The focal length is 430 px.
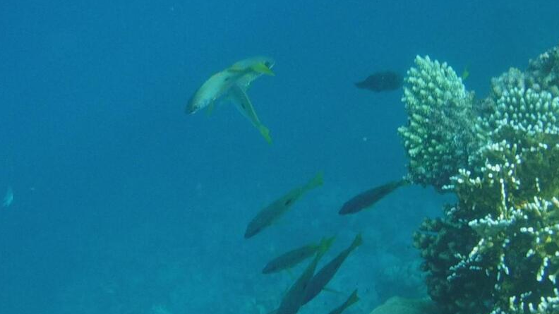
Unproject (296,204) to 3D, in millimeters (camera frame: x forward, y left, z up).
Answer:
(22094, -908, -2429)

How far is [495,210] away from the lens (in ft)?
12.4

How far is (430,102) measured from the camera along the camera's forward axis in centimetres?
601

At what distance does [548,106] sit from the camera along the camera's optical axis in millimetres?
4758

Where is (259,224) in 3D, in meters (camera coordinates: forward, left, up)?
(4.65, 0.21, -0.73)

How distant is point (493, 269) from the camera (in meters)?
3.59

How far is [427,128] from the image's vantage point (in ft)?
19.2

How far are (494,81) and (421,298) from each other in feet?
10.2

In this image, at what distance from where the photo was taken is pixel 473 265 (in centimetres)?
374

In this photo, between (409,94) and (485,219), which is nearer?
(485,219)

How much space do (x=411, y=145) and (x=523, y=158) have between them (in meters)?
2.14

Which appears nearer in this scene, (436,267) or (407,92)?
(436,267)

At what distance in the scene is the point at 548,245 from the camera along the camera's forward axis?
10.9 ft

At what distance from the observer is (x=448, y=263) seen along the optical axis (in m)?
4.32

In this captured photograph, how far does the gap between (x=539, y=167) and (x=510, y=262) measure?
3.15ft

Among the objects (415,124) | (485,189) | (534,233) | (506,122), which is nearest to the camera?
(534,233)

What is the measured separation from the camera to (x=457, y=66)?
27901 millimetres

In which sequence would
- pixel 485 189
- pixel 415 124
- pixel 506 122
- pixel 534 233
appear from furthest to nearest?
pixel 415 124, pixel 506 122, pixel 485 189, pixel 534 233

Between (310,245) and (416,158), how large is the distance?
2.37 meters

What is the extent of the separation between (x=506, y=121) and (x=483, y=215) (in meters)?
1.40

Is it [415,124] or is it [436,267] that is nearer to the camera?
[436,267]

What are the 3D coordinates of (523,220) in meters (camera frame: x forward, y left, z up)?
(3.43, -1.99, -0.52)

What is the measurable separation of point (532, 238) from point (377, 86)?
4.84 metres
